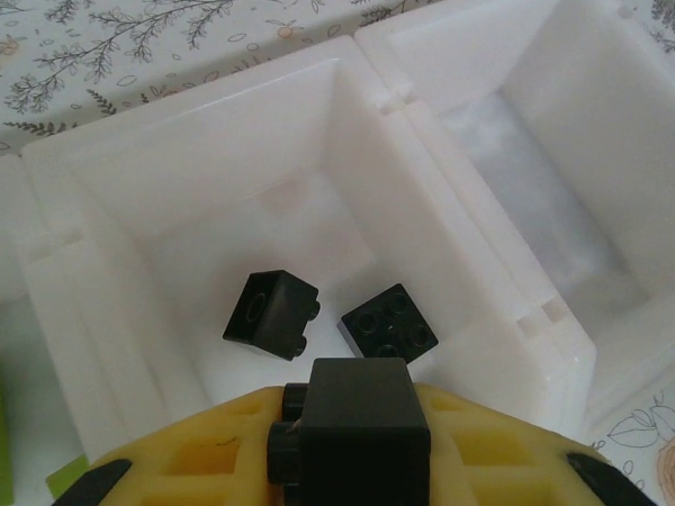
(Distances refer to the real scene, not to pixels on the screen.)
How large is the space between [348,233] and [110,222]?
0.107 m

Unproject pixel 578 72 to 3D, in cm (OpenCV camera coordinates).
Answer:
(11.7, -8.8, 20.9)

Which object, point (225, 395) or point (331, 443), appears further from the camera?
point (225, 395)

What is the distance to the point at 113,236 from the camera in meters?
0.153

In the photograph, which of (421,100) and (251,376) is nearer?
(421,100)

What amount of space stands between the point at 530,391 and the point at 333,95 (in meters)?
0.131

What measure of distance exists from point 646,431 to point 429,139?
0.590 ft

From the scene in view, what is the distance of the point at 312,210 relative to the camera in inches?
8.78

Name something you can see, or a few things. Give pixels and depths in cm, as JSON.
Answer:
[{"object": "small black lego", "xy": [353, 422], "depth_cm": 6.8}]

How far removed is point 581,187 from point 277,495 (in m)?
0.235

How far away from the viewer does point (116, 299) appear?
0.414 feet

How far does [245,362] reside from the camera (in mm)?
196

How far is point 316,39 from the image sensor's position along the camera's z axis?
0.857 ft

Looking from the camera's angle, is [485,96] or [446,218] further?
[485,96]

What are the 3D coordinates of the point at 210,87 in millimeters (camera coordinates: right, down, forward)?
(-44, -58, 151)

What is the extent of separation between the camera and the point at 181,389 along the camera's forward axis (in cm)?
14.8

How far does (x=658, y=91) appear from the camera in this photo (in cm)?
18.1

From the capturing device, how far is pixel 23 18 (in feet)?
0.801
